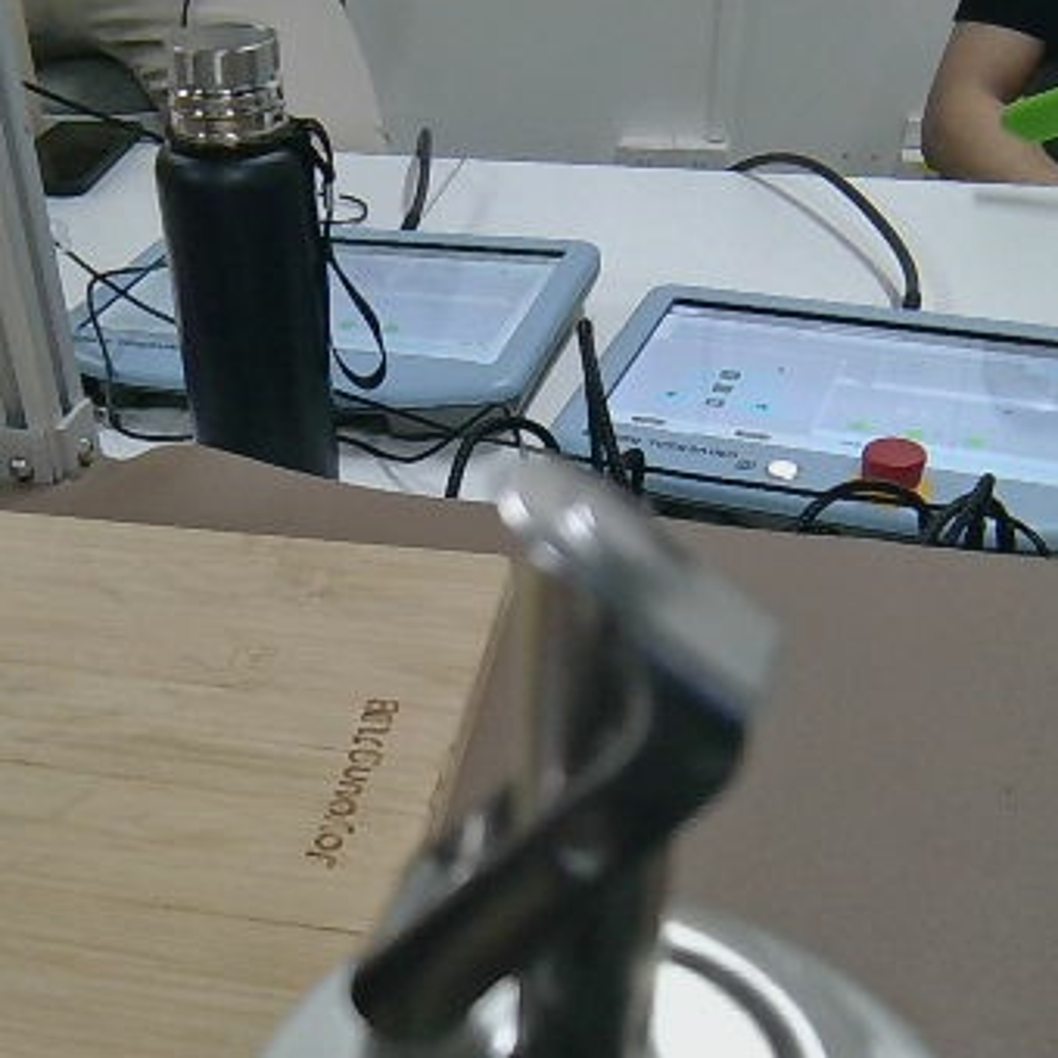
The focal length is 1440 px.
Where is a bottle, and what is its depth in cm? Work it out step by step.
Location: (241, 188)
Endpoints: (169, 261), (320, 244)
Apparent size = √((320 − 169)² + (261 − 244)²) = 152 px
True size ≈ 6.8 cm
Distance from the camera = focal length × true size ÷ apparent size = 1440 × 6.8 ÷ 152 = 64.4 cm
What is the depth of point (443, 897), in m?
0.159
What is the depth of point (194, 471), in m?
0.546
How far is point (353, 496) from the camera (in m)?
0.538
